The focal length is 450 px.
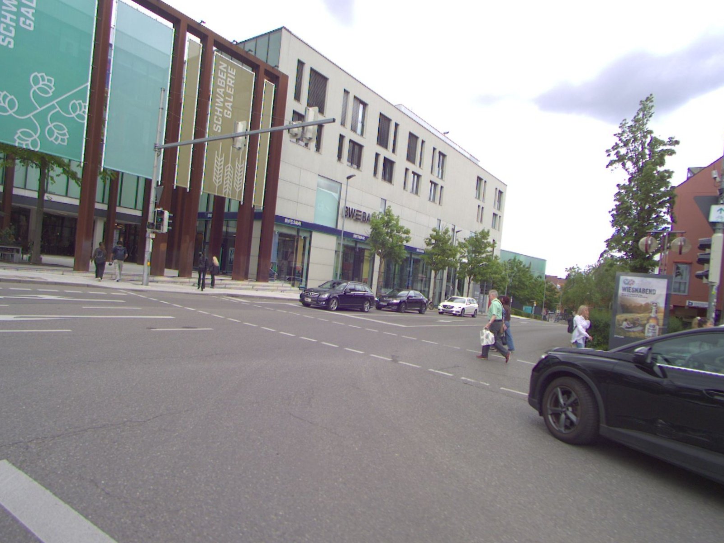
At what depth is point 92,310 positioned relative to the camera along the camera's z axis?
10.6m

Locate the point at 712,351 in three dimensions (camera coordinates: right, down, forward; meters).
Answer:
(4.15, 0.91, 5.41)

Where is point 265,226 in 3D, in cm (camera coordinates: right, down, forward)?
(-605, -271, 2784)

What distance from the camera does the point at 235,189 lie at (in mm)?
25815

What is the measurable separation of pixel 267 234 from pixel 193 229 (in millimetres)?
5236

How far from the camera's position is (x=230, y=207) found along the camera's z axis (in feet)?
109

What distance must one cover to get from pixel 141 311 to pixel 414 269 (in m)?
45.7

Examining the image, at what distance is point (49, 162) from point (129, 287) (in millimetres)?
14457

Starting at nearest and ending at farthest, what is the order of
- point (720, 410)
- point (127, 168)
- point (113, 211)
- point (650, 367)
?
1. point (720, 410)
2. point (650, 367)
3. point (127, 168)
4. point (113, 211)

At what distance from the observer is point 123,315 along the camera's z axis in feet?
34.3

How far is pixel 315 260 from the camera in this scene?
3504 cm

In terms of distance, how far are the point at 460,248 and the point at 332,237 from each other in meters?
20.2

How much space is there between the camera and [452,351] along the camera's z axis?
39.4ft

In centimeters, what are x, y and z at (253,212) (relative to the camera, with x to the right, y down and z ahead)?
(-722, -372, 2939)

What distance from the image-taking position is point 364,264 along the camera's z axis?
41548 mm

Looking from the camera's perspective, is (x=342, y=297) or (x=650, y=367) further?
(x=342, y=297)

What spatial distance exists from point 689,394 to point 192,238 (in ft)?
75.6

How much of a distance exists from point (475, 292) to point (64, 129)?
175ft

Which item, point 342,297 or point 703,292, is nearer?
point 342,297

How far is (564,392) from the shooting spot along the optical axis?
5362 mm

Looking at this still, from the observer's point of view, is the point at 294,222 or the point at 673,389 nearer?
the point at 673,389

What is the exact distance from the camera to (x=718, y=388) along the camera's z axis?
4061 mm

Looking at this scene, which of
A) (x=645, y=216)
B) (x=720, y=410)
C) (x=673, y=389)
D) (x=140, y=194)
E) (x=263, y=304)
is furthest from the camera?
(x=140, y=194)
